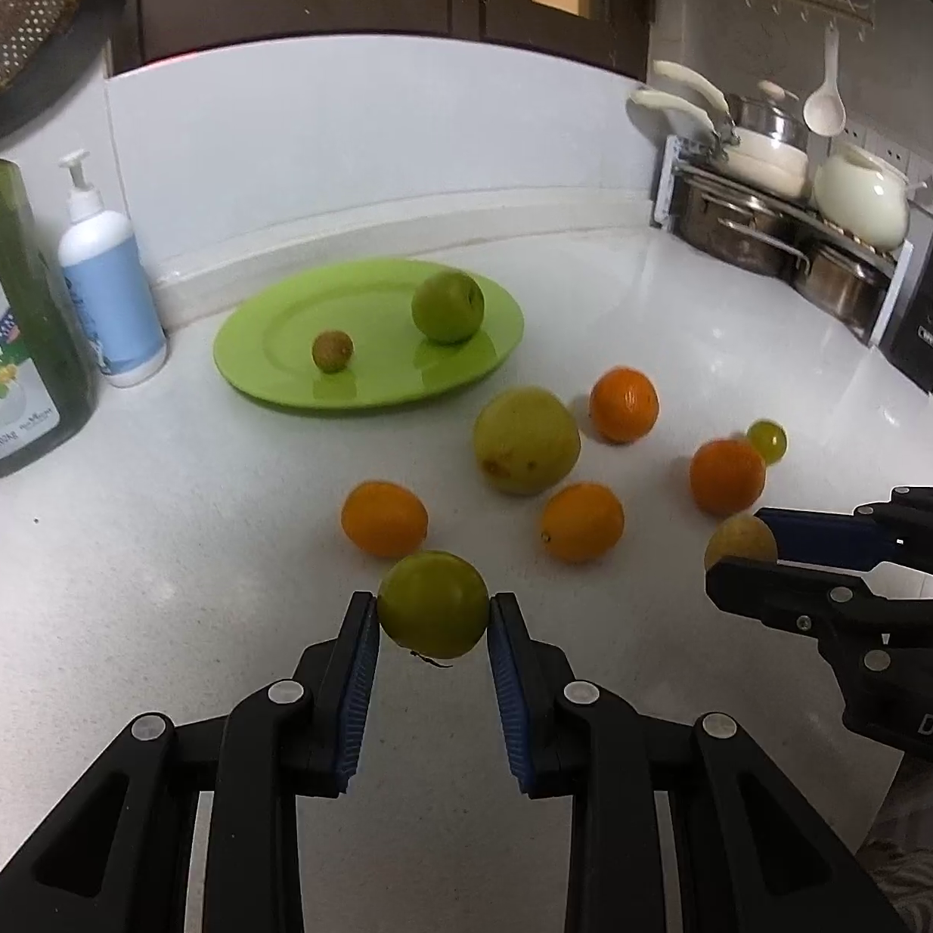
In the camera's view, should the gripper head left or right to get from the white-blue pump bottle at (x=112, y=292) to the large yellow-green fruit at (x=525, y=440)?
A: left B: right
B
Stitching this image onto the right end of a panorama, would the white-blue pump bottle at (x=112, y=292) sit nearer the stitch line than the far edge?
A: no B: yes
B
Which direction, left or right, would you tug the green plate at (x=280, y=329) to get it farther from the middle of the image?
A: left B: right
A
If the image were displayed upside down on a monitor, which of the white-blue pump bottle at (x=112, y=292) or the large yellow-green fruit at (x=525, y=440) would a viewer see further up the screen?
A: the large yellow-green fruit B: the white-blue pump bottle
A
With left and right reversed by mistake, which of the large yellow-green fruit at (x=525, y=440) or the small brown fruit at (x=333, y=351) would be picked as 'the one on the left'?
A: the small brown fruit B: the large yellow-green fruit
B
